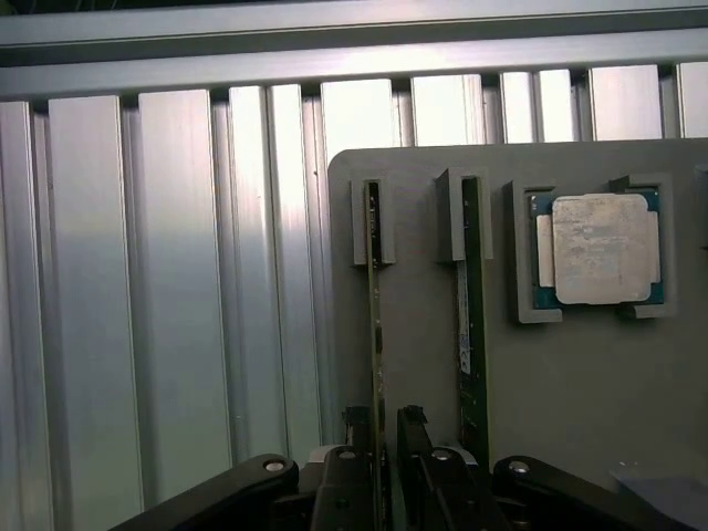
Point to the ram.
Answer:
(378, 331)

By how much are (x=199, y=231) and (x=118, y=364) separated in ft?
0.22

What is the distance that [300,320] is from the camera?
0.19 m

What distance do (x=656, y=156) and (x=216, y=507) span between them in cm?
20.9

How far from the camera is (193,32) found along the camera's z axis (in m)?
0.19

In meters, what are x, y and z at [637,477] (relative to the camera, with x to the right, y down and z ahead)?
(0.120, 0.087, 0.181)

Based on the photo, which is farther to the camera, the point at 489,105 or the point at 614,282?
the point at 489,105

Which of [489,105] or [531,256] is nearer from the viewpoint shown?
[531,256]

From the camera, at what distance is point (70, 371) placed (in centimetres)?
18.6

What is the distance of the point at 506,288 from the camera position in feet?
0.59

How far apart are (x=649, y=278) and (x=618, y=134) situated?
0.215 ft

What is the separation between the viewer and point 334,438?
18.6cm

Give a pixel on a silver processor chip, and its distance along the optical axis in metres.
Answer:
(604, 248), 0.169 metres

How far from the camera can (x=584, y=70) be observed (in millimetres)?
193

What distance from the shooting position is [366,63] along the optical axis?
191mm

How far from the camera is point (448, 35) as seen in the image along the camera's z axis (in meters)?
0.19

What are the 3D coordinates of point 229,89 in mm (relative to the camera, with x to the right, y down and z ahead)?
(-54, -80, 190)

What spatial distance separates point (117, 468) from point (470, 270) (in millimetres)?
169
